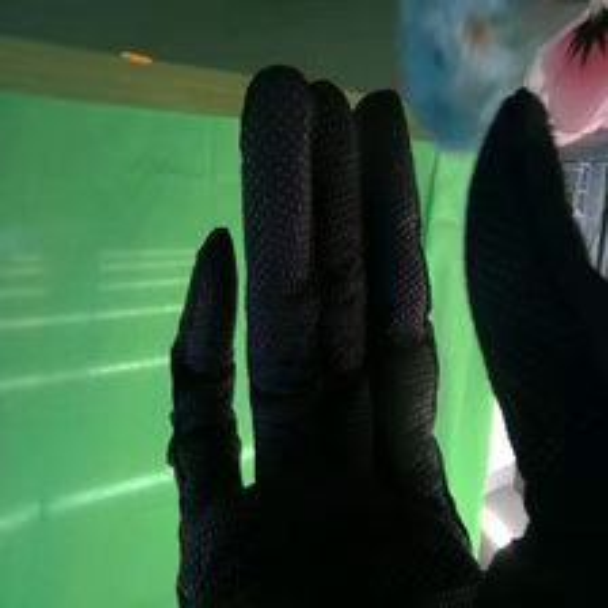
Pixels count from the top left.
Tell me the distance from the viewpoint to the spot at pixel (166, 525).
approximately 48 centimeters
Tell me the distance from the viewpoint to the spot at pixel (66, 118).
approximately 37 centimeters
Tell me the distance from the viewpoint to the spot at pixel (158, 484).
approximately 47 centimeters
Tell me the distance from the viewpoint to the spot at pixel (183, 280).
approximately 45 centimeters
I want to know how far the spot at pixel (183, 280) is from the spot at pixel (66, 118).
approximately 18 centimeters
